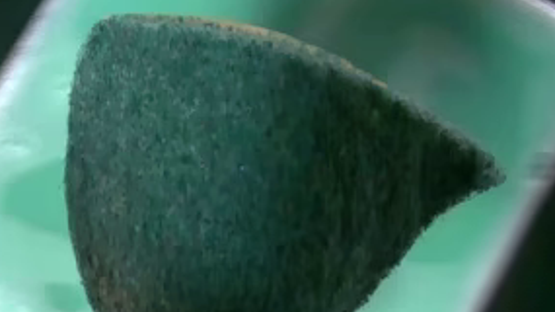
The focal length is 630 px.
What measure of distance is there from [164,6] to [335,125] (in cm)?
14.3

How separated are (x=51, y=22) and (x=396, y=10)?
11.4 cm

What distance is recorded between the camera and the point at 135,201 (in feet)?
0.256

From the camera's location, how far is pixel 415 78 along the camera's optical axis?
0.705 feet

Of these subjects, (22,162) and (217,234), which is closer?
(217,234)

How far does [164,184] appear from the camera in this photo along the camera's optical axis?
3.06 inches

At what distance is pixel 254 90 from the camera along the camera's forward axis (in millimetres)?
81

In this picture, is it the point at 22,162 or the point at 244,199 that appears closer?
the point at 244,199

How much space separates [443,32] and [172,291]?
16.7 centimetres

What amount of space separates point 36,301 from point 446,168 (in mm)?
151

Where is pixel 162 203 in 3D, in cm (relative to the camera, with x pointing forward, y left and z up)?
(7.7, 1.4, -0.6)

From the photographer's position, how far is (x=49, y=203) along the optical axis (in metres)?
0.196

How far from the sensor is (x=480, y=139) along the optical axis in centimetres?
21.5

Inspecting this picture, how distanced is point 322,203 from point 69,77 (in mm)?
148

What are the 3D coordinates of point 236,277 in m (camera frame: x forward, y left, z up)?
(0.075, 0.005, -0.015)

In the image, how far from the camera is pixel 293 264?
0.252 ft

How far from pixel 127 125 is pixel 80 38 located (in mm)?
136

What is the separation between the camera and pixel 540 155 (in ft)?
0.707

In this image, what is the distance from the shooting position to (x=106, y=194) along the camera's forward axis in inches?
3.16

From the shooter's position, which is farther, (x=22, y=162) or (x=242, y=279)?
(x=22, y=162)

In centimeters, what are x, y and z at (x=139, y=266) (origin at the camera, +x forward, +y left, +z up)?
(7.7, 1.7, -1.4)
